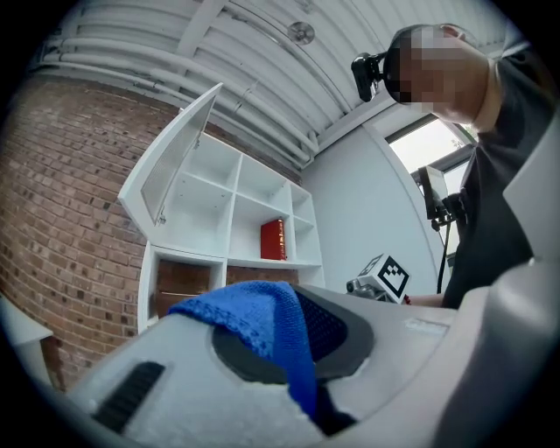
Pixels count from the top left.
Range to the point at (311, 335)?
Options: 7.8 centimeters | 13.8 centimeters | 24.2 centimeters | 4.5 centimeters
7.8 centimeters
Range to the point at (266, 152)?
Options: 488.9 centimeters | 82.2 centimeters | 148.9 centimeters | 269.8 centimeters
148.9 centimeters
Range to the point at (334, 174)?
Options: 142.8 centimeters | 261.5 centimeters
142.8 centimeters
